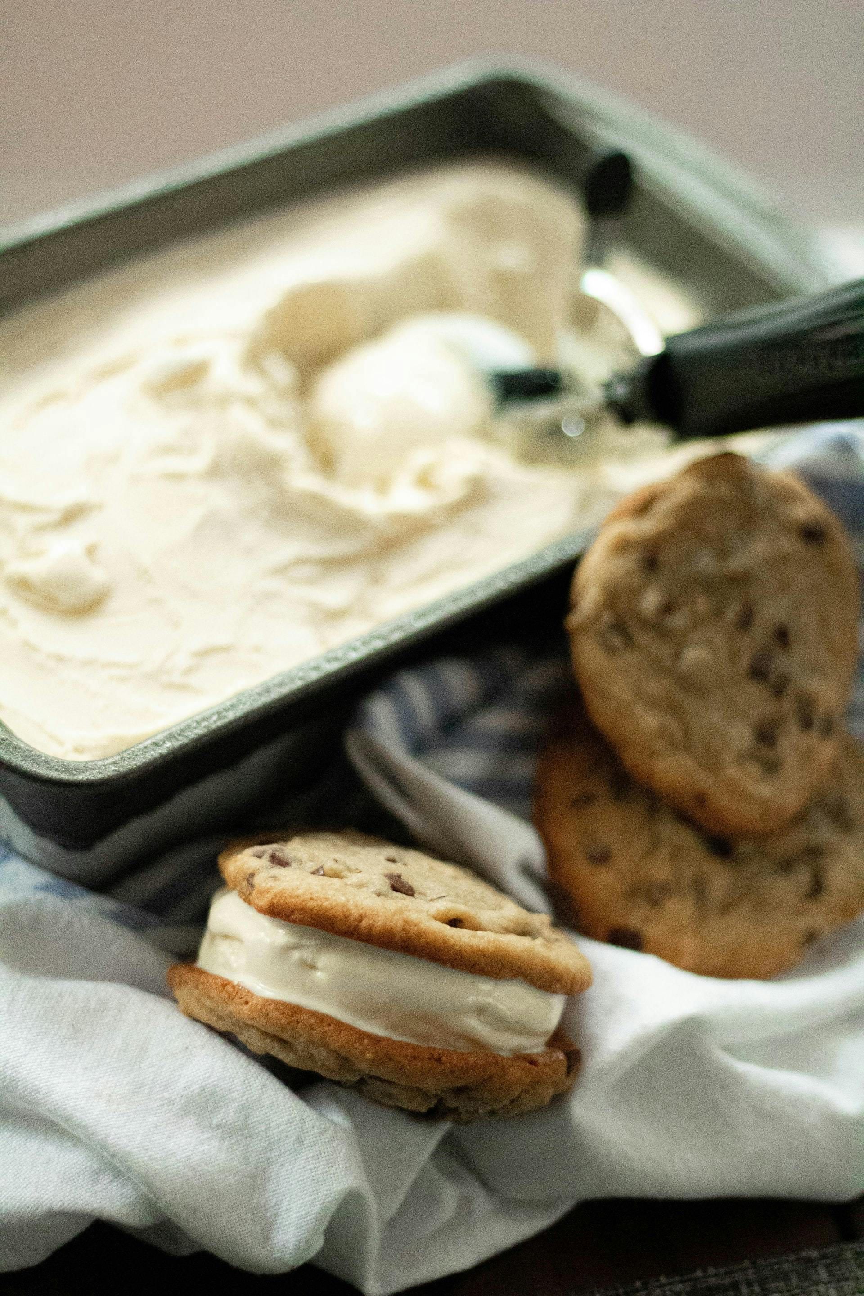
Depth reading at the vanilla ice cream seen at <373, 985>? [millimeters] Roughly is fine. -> ~313 mm
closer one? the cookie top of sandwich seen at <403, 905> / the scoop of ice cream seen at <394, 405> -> The cookie top of sandwich
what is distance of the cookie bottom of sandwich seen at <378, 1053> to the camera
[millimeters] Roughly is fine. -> ~310 mm
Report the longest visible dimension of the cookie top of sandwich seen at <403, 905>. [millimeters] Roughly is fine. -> ~75 mm
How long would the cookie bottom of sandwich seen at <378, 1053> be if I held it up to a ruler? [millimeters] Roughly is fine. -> ~77 mm
